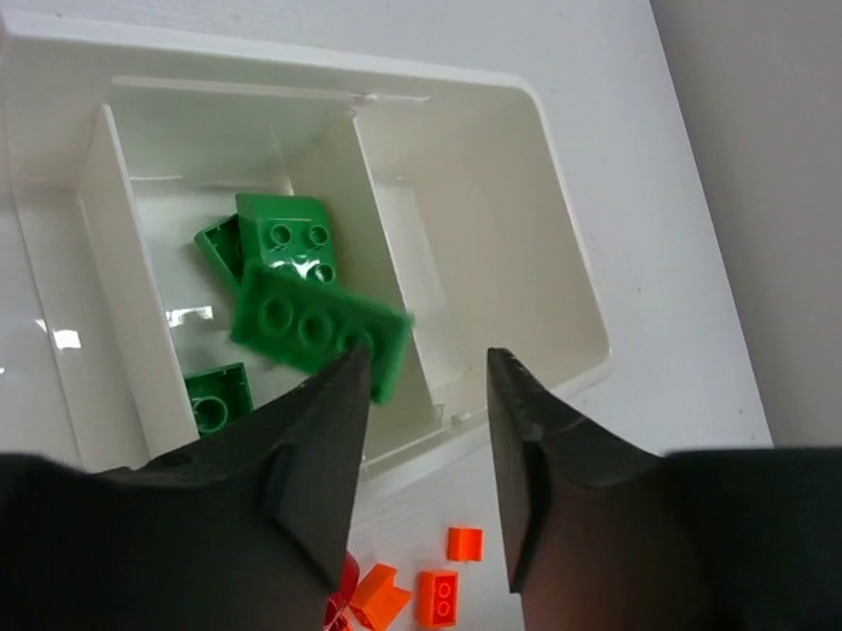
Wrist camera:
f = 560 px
the green brick at (285, 230) side relative to gripper (left/right): left
the green brick at (285, 230) forward separation from the fingertips along the approach axis: 80 mm
the small green lego at (219, 240) approach depth from the fingertips: 81 mm
